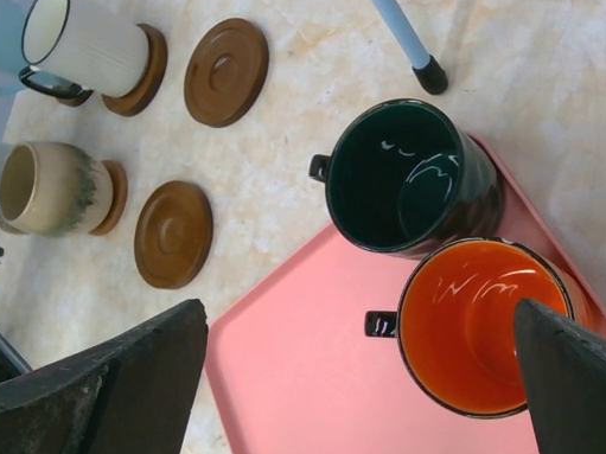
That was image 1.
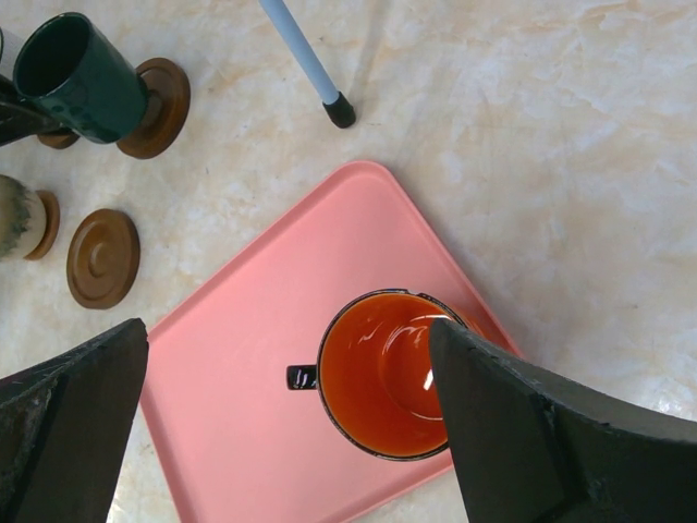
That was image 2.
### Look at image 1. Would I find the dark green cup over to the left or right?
right

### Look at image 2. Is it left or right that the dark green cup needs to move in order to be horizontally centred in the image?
right

